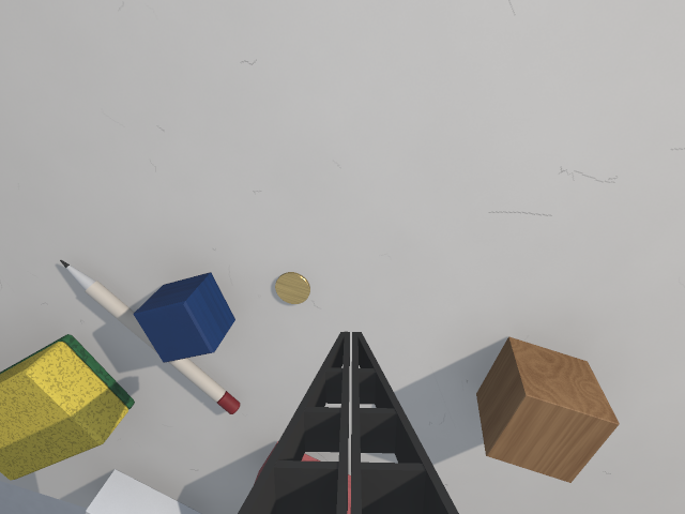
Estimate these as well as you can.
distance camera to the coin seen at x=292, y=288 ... 22.7 centimeters
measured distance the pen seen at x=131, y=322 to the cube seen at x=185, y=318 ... 5.8 centimeters
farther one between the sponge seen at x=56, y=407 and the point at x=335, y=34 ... the sponge seen at x=56, y=407
